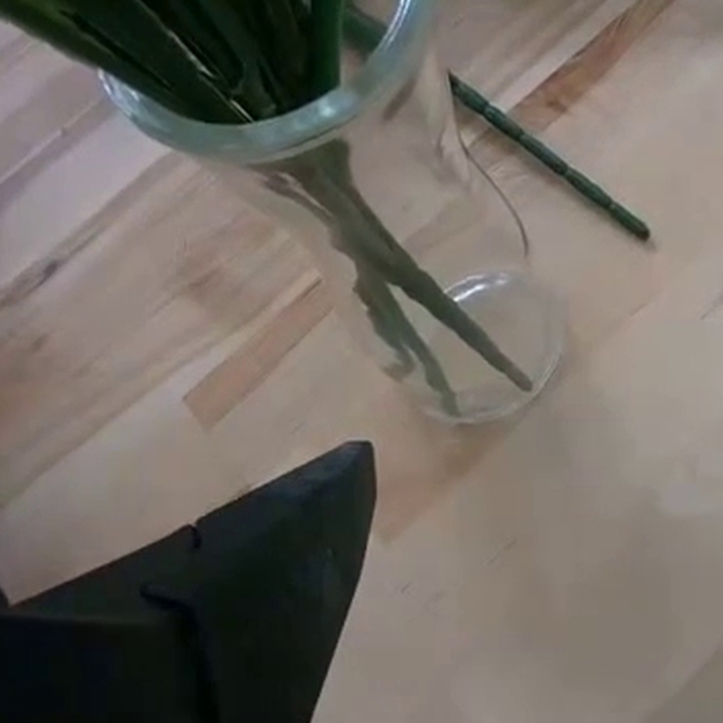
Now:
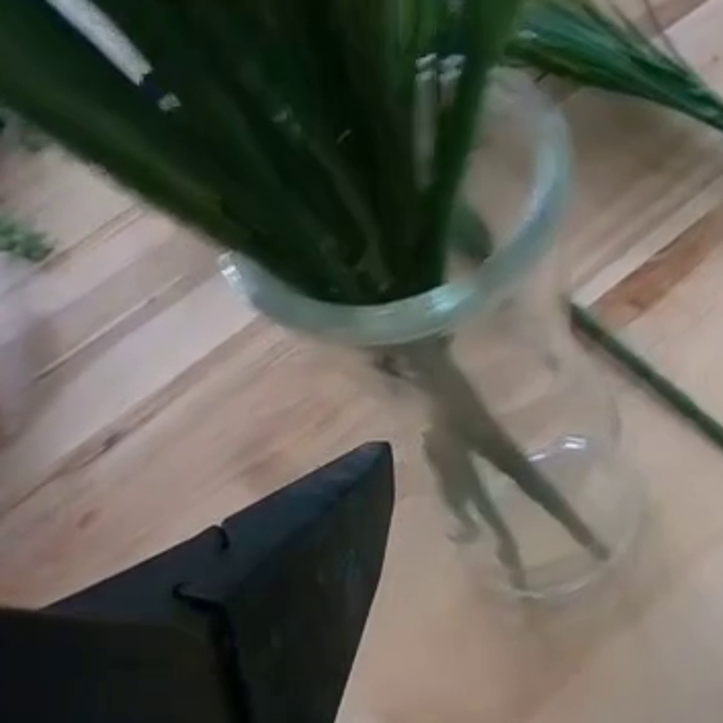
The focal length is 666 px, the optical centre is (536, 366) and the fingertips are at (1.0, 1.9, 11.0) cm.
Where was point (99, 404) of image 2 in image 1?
[33, 234]
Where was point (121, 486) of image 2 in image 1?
[68, 310]
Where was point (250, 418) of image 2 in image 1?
[185, 240]
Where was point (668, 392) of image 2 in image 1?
[584, 187]
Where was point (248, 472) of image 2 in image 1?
[192, 288]
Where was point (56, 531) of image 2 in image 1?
[11, 356]
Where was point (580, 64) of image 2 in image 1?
out of view
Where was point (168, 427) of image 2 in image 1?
[106, 252]
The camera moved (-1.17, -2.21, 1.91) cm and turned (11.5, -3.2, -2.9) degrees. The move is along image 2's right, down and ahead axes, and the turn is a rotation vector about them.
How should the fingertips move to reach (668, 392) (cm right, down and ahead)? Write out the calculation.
Same point in image 1: (584, 187)
Lens distortion: small
Without the rotation = (584, 187) rotated by (-11.5, 3.2, 2.9) degrees = (625, 328)
Parallax in y = 328 − 392 = -64 px
Pixels from centre = 328 − 366 = -38 px
Depth = (focal length × move down − pixels from centre × move ahead) ÷ parallax = (666 × (-2.21) − (-38) × 1.91) ÷ (-64) = (-1471.86 − (-72.58)) ÷ (-64) = -1399.28 ÷ (-64) = 21.9 cm
Right of the camera = (x − centre x) × depth ÷ focal length = (668 − 536) × 21.9 ÷ 666 = 4.3 cm
Down from the camera = (y − centre y) × depth ÷ focal length = (392 − 366) × 21.9 ÷ 666 = 0.9 cm
Offset = (right, down, depth) − fingertips = (4.3, 0.9, 21.9) − (1.0, 1.9, 11.0) = (3.3, -1.0, 10.9) cm
Between the fingers? no
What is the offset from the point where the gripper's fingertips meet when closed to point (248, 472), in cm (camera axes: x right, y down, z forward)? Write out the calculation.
Same point in image 1: (192, 288)
Lens distortion: small
Without the rotation = (192, 288) rotated by (-11.5, 3.2, 2.9) degrees = (241, 407)
Parallax in y = 407 − 472 = -65 px
Pixels from centre = 407 − 366 = 41 px
Depth = (focal length × move down − pixels from centre × move ahead) ÷ parallax = (666 × (-2.21) − 41 × 1.91) ÷ (-65) = (-1471.86 − 78.31) ÷ (-65) = -1550.17 ÷ (-65) = 23.8 cm
Right of the camera = (x − centre x) × depth ÷ focal length = (248 − 536) × 23.8 ÷ 666 = -10.3 cm
Down from the camera = (y − centre y) × depth ÷ focal length = (472 − 366) × 23.8 ÷ 666 = 3.8 cm
Offset = (right, down, depth) − fingertips = (-10.3, 3.8, 23.8) − (1.0, 1.9, 11.0) = (-11.3, 1.9, 12.8) cm
Between the fingers? no
